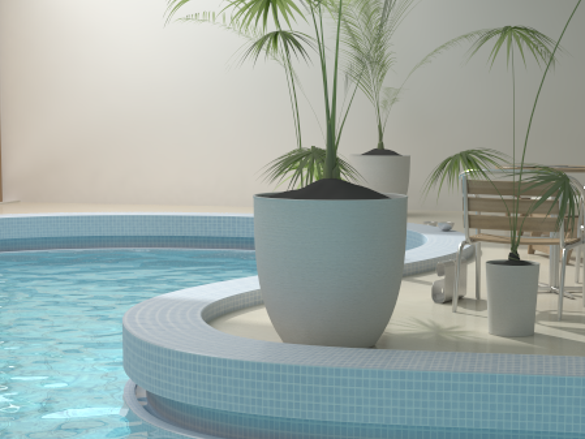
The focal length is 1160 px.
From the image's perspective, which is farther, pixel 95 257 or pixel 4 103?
pixel 4 103

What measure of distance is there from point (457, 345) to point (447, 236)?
424 centimetres

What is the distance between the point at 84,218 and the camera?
1127 cm

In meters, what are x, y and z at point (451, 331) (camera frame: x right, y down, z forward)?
(0.73, 0.52, 5.29)

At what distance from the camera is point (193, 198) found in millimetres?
13823

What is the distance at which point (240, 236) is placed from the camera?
11215mm

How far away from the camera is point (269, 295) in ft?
15.8

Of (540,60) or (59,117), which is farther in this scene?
(59,117)

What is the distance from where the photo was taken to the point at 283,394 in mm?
4214

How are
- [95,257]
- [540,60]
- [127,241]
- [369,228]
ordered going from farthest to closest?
[540,60], [127,241], [95,257], [369,228]

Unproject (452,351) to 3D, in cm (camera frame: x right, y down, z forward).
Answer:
(68, 55, 482)

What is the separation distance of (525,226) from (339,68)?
7.74 meters

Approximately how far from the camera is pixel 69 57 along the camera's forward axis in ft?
46.1

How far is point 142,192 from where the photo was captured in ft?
45.8

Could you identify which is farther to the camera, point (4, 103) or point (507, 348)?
point (4, 103)

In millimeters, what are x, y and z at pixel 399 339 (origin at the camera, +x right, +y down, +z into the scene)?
(475, 533, 5098)

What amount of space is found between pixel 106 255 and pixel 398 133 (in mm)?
4016

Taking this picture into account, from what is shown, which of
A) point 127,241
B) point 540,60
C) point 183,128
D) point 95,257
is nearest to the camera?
point 95,257

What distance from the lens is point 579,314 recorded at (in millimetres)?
5770

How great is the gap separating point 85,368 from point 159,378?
1292mm

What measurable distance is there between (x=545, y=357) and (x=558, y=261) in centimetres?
234

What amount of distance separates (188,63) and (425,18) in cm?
283

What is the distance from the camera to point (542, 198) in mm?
4792
